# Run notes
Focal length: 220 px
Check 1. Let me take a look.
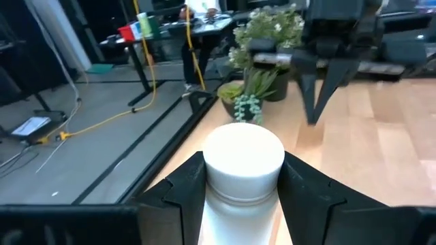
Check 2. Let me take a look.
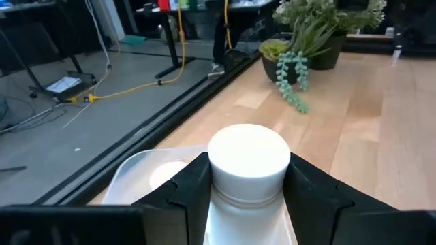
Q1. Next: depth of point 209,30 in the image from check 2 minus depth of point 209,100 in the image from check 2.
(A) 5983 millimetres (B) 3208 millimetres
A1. B

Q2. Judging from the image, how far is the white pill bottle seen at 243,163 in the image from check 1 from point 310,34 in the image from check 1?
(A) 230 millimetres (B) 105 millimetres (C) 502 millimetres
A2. A

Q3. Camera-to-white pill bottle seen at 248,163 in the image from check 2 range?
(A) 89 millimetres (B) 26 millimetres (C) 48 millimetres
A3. A

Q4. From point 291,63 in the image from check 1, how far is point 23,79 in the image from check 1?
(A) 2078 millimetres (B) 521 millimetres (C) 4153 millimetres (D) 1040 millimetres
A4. C

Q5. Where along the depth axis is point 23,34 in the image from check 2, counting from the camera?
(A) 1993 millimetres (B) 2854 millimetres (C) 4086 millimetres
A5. B

